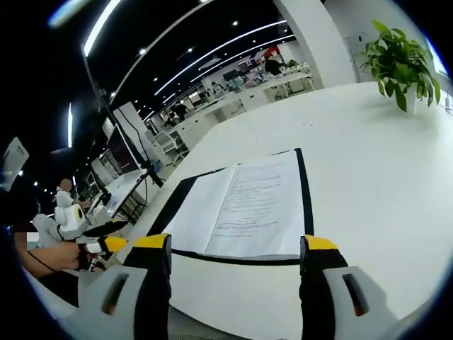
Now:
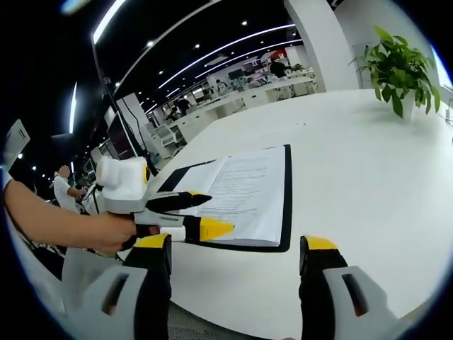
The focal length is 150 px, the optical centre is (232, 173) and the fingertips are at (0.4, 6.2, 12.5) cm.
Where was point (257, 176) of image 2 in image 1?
[273, 185]
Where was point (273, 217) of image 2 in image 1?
[296, 229]
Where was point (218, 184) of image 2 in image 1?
[232, 196]
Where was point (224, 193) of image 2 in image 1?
[240, 206]
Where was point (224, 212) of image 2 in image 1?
[243, 226]
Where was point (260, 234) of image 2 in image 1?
[285, 248]
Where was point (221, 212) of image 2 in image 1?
[240, 226]
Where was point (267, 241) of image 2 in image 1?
[293, 255]
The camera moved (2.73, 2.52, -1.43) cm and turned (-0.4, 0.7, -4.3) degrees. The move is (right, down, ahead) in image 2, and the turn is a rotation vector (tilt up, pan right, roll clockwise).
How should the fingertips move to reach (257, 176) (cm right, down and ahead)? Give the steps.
Same point in image 1: (273, 185)
Lens distortion: small
Corrected for the turn = (273, 185) rotated by (0.4, -0.7, 4.3) degrees = (270, 187)
Disparity in x = 270 − 257 = 13 px
Pixels from centre = 270 − 232 = 38 px
Depth = (focal length × move right − pixels from centre × move ahead) ÷ disparity = (150 × 2.73 − 38 × (-1.43)) ÷ 13 = (409.5 − (-54.34)) ÷ 13 = 463.84 ÷ 13 = 35.7 cm
Right of the camera ≈ 6.2 cm
Down from the camera ≈ 0.7 cm
From the fingertips = (right, down, depth) − fingertips = (6.2, 0.7, 35.7) − (0.4, 6.2, 12.5) = (5.8, -5.5, 23.2) cm
Would closing now pinch that exact spot? no
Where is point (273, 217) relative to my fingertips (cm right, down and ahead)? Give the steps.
Same point in image 1: (296, 229)
Lens distortion: too large to triangulate
Estimated depth ≈ 23.2 cm
Right of the camera ≈ 6.8 cm
Down from the camera ≈ 7.4 cm
From the fingertips = (right, down, depth) − fingertips = (6.8, 7.4, 23.2) − (0.4, 6.2, 12.5) = (6.4, 1.2, 10.7) cm
Would closing now pinch that exact spot? no
